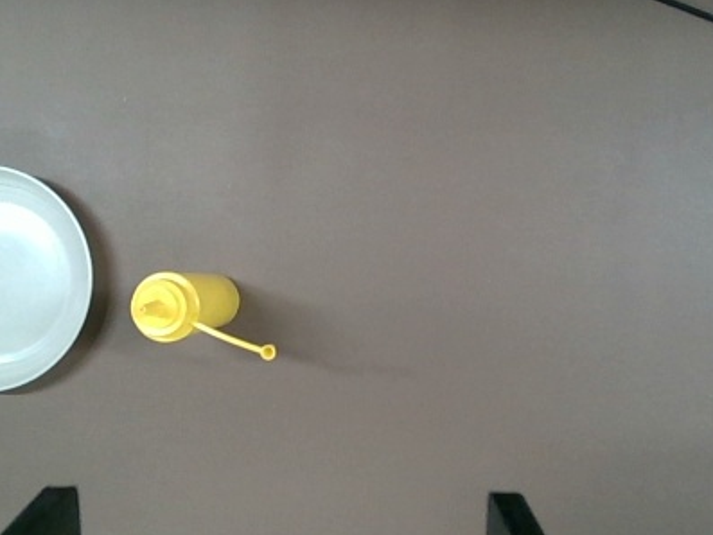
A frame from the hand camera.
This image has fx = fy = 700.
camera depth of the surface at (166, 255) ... 61 centimetres
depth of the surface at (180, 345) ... 61 centimetres
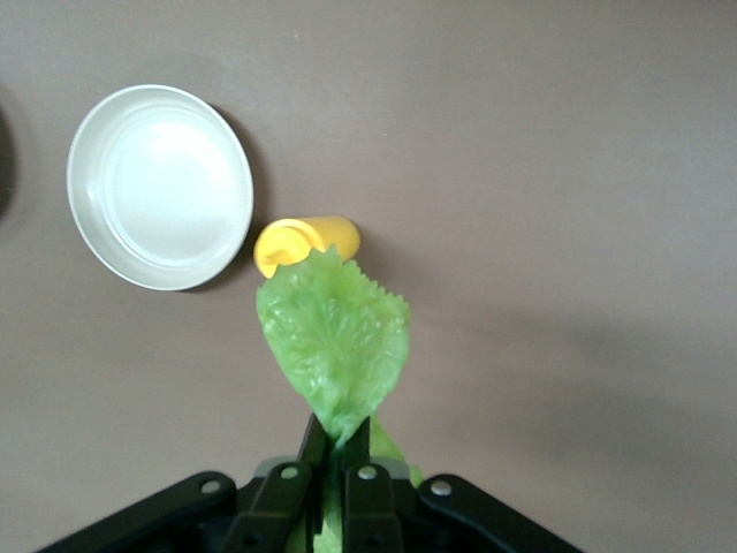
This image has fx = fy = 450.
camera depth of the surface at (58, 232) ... 49 centimetres
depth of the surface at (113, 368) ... 51 centimetres
